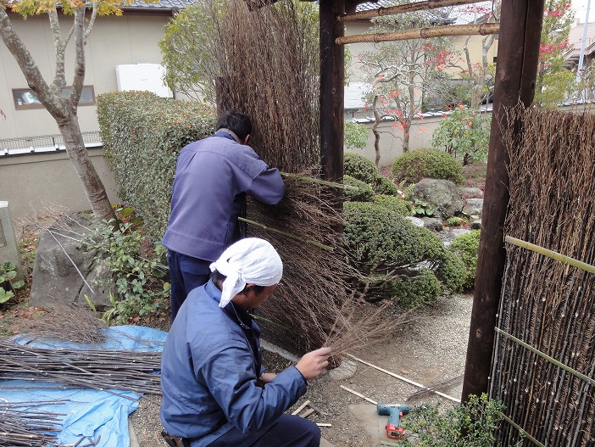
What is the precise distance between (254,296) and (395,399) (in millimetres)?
2092

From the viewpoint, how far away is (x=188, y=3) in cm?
1159

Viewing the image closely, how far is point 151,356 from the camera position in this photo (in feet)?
13.8

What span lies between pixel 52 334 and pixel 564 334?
14.1ft

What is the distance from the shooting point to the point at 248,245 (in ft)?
7.33

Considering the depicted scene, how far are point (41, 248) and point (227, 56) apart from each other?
139 inches

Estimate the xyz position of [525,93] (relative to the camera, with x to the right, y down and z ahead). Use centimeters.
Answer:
(112, -64, 236)

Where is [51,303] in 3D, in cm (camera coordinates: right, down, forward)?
(-280, 91, 548)

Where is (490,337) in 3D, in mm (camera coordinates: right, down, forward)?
(1088, 641, 2705)

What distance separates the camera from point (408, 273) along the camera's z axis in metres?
5.13

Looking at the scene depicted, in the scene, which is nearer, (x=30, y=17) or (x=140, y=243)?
(x=140, y=243)

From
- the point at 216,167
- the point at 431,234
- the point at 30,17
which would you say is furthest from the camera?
the point at 30,17

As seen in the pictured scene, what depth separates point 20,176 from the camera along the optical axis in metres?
8.43

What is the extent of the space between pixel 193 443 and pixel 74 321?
278 centimetres

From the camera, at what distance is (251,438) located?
7.86ft

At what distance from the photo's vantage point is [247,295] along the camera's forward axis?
7.49 ft

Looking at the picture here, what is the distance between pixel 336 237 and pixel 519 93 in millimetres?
1851

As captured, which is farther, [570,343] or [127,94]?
[127,94]

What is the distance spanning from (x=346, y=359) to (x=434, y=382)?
783mm

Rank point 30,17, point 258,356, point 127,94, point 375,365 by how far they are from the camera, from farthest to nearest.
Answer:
point 30,17, point 127,94, point 375,365, point 258,356

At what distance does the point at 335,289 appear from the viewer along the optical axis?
12.3 ft

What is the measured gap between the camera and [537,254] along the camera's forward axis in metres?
2.31

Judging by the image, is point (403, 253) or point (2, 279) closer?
point (403, 253)
